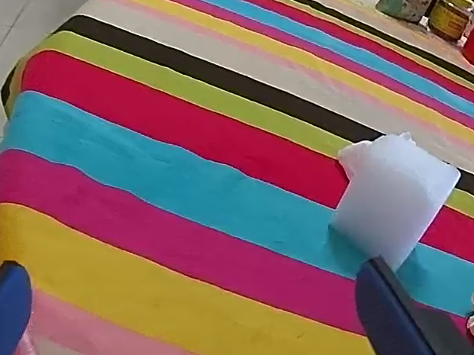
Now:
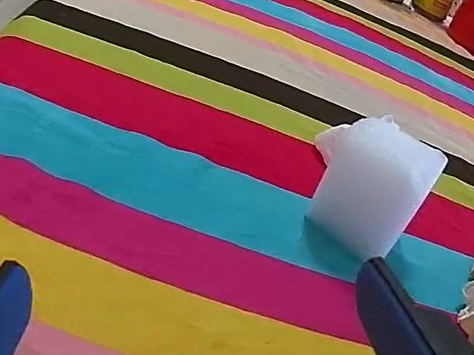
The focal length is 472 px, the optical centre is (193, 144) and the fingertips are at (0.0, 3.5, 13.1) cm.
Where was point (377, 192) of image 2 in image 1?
[396, 204]
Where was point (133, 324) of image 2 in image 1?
[177, 318]
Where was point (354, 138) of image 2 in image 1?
[375, 154]
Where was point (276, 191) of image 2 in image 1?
[303, 201]
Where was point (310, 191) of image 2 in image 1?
[334, 202]
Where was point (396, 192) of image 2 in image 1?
[413, 205]
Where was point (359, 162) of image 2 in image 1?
[380, 177]
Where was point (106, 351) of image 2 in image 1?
[154, 342]
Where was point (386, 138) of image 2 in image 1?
[404, 154]
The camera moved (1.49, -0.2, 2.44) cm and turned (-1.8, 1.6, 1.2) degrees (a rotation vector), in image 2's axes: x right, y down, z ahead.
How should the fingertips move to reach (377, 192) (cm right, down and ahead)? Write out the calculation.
In image 1: (396, 204)
Lens distortion: too large to triangulate
Depth: about 25.4 cm
Right of the camera: about 10.5 cm
Down from the camera: about 2.7 cm
Offset = (right, down, depth) - fingertips = (10.5, 2.7, 25.4) - (0.0, 3.5, 13.1) = (10.5, -0.8, 12.3) cm
Is that point where the fingertips would close? no
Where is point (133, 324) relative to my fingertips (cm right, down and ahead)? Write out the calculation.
In image 1: (177, 318)
Lens distortion: too large to triangulate
Depth: about 20.4 cm
Right of the camera: about -2.8 cm
Down from the camera: about 8.2 cm
Offset = (right, down, depth) - fingertips = (-2.8, 8.2, 20.4) - (0.0, 3.5, 13.1) = (-2.8, 4.7, 7.3) cm
Is that point where the fingertips would close? no
